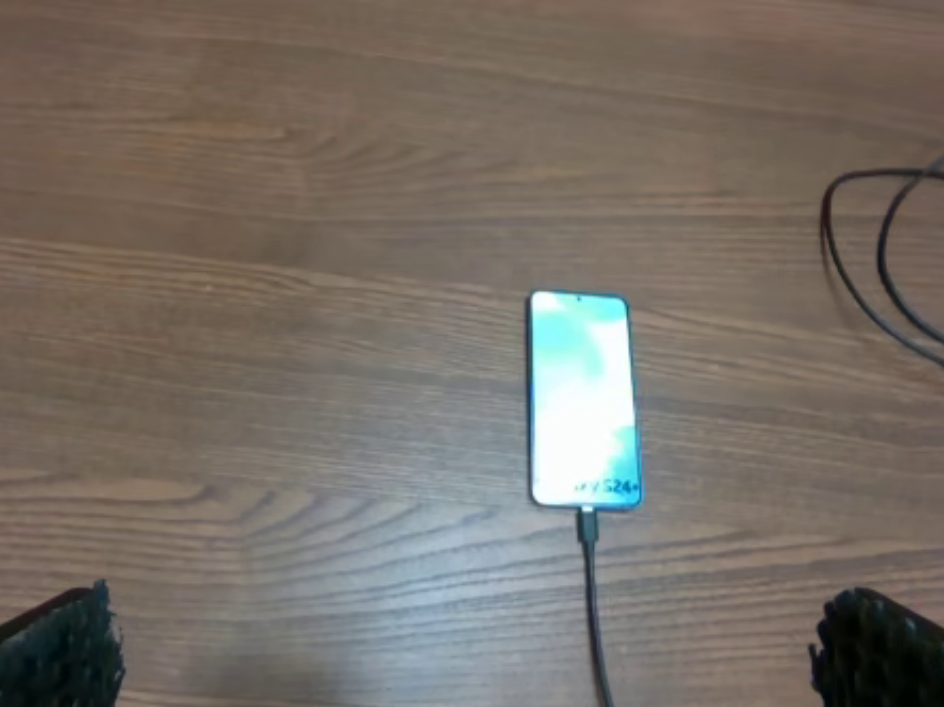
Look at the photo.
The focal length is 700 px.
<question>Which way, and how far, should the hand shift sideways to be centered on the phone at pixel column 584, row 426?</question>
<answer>I'd say 9.3 centimeters to the right.</answer>
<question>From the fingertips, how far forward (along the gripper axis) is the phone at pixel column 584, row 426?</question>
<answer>34.1 centimeters or so.</answer>
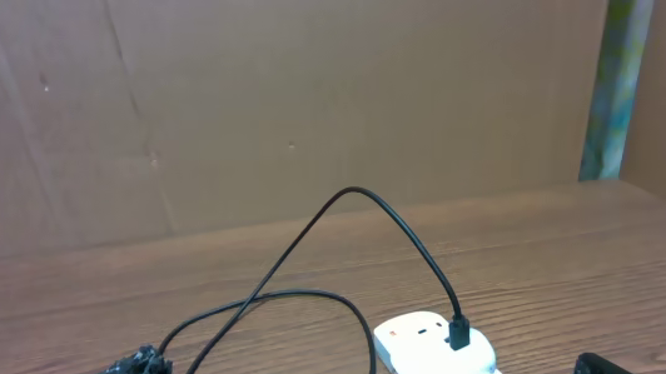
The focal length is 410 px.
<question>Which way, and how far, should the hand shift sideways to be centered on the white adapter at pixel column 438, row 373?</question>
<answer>I'd say 4.0 centimeters to the right.</answer>
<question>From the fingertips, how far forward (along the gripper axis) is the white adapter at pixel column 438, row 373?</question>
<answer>12.9 centimeters or so.</answer>
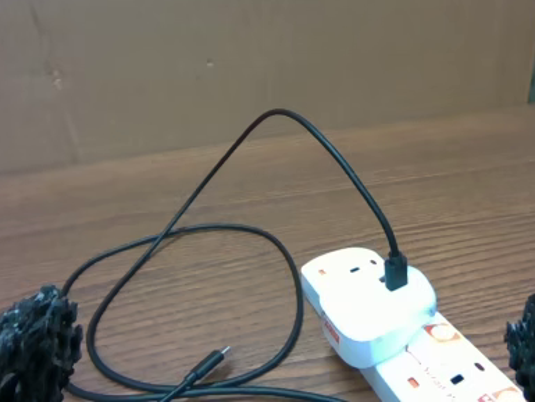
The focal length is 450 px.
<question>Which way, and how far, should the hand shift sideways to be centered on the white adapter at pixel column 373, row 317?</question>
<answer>I'd say 4.0 centimeters to the right.</answer>
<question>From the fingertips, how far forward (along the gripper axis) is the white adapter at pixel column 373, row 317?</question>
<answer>12.8 centimeters or so.</answer>
